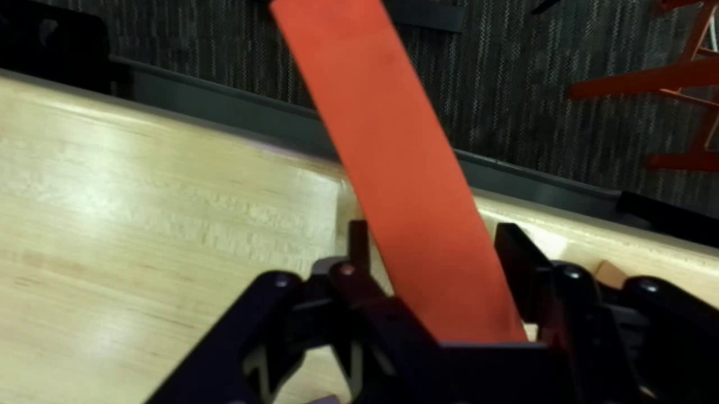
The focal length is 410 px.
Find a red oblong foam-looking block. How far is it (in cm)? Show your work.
Location: (400, 164)
Opposite edges: (354, 190), (450, 148)
Size in pixels = √((450 - 354)² + (190 - 148)²) = 105 px
True size ≈ 4.0 cm
Depth = focal length · true size / size in pixels = 410 · 4.0 / 105 = 15.6 cm
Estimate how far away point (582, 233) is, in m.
0.17
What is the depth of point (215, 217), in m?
0.19
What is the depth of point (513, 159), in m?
1.13
